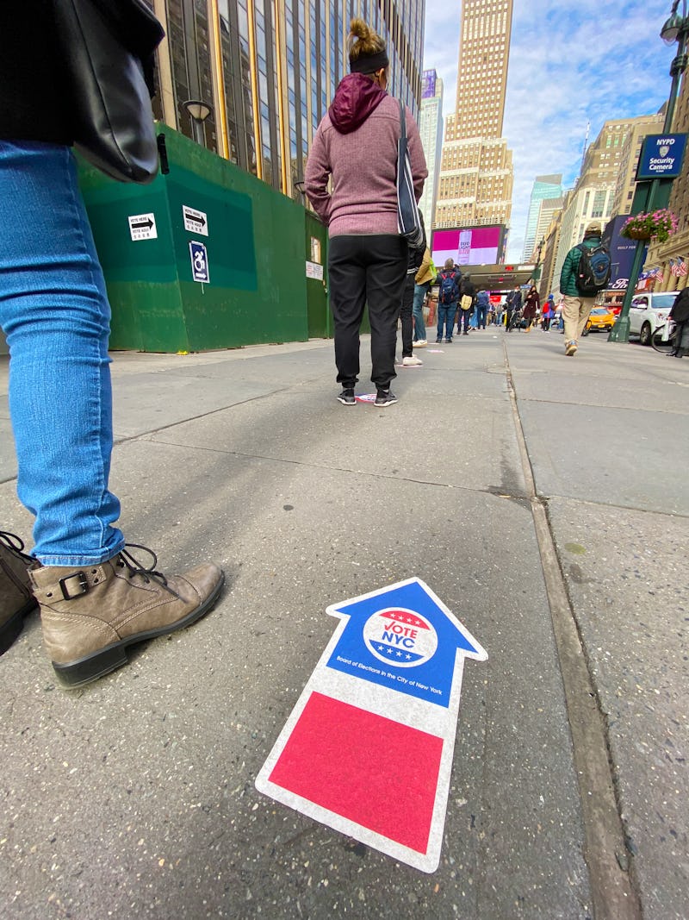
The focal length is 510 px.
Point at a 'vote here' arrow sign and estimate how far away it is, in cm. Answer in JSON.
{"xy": [377, 725], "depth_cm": 68.9}
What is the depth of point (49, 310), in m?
0.723
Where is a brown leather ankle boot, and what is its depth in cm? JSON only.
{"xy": [114, 610], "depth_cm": 77.3}
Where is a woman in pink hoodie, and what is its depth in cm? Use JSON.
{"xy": [365, 209], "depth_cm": 194.6}
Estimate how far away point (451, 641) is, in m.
0.808
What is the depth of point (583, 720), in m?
0.700
